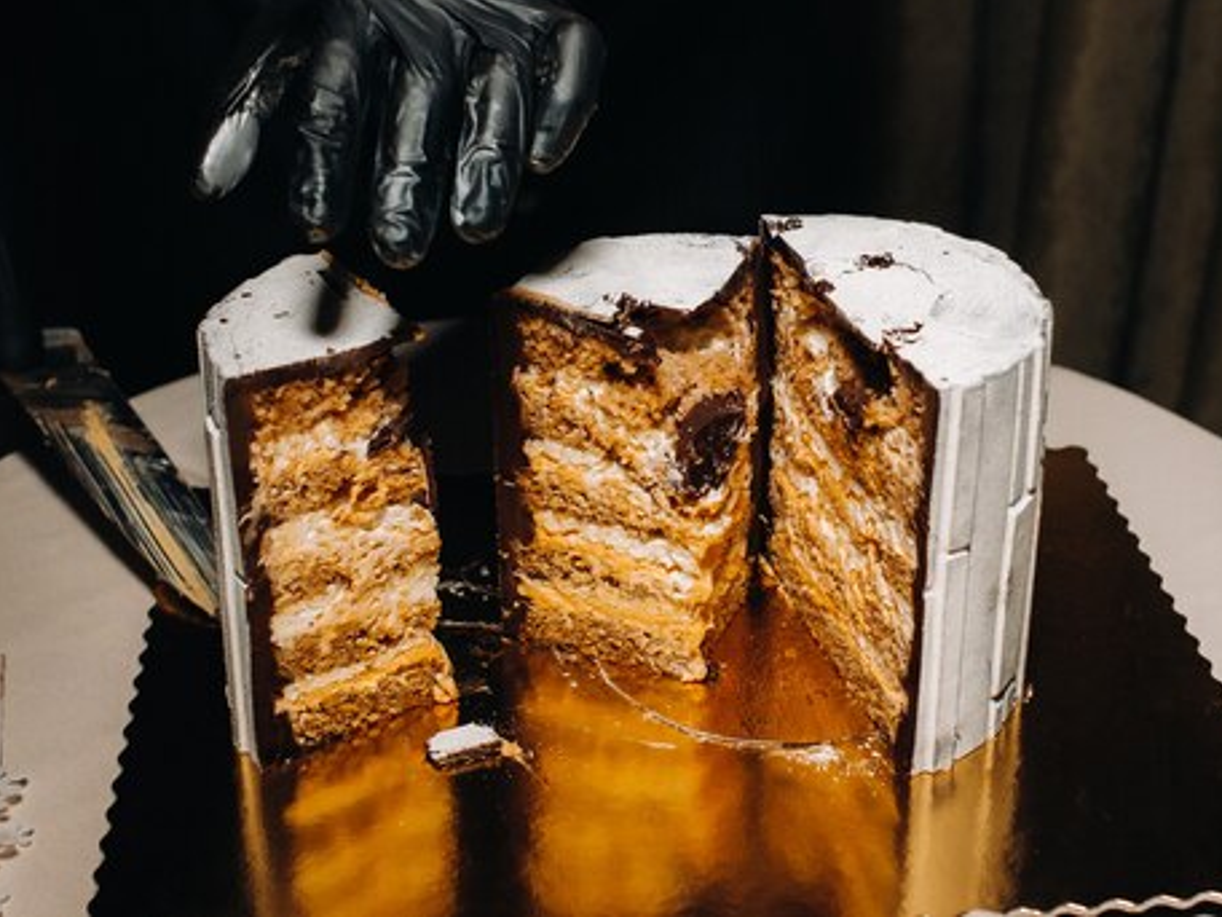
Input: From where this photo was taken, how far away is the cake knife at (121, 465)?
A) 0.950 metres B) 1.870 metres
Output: A
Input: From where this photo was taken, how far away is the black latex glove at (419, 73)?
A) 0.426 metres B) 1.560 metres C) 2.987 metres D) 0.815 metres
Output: D
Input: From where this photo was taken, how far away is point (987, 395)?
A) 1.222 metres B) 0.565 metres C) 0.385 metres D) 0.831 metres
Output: D
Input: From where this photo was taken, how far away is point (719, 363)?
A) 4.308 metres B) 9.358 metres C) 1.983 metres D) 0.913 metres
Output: D
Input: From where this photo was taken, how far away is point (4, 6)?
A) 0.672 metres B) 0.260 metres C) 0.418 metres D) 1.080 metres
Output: D
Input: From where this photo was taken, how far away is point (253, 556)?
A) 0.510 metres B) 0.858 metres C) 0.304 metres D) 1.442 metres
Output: B
